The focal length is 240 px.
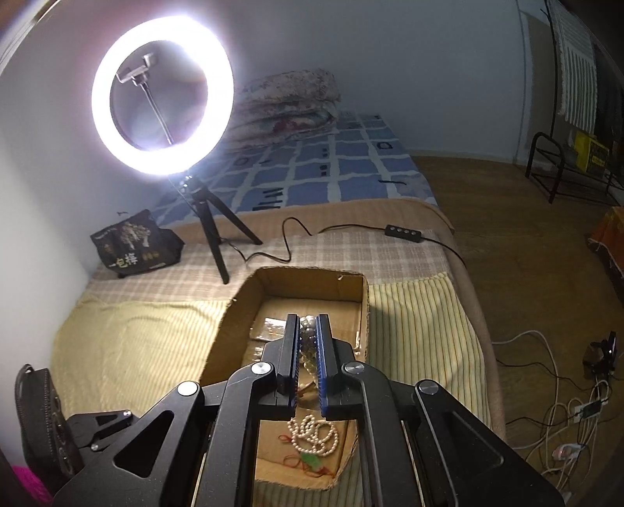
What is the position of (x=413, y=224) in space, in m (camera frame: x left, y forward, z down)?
(-0.214, 0.445, -0.069)

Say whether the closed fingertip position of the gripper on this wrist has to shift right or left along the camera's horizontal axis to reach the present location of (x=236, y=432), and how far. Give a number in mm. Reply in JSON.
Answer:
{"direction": "left", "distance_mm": 19}

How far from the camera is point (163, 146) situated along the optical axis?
0.298 meters

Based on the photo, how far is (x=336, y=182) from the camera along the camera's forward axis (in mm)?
645

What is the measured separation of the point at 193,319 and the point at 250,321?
4.63 inches

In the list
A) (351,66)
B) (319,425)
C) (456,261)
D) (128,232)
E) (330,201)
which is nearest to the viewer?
(319,425)

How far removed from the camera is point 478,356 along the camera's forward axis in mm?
233

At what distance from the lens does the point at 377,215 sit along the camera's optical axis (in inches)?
19.07

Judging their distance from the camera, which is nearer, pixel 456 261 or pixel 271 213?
pixel 456 261

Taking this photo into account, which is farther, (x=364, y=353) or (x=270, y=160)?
(x=270, y=160)

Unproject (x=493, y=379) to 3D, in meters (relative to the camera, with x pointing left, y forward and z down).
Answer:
(-0.252, 0.221, 0.162)

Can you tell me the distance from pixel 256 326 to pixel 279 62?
1440 mm

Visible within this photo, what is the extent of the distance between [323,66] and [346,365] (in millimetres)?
1521

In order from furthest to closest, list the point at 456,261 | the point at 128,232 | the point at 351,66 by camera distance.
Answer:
1. the point at 351,66
2. the point at 128,232
3. the point at 456,261

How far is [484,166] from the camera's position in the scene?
1224 mm

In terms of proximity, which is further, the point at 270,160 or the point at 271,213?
the point at 270,160

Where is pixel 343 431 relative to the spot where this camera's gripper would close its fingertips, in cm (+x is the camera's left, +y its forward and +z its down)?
(-3.9, 8.7, 15.5)

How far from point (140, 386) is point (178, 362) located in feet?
0.307

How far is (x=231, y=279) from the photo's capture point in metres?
0.435

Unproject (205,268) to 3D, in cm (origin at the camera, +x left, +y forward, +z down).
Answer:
(21.1, 46.8, 1.8)

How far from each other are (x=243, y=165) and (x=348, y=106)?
0.837m

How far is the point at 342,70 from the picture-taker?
1069 mm

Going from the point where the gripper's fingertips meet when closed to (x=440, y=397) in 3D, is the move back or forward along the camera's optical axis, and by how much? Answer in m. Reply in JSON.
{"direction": "back", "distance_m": 0.072}

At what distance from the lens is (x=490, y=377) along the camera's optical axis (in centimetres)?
22.3

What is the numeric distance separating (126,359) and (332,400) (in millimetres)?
458

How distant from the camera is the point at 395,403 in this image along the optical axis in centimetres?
6.0

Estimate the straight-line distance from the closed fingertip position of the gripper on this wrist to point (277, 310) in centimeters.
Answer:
23.2
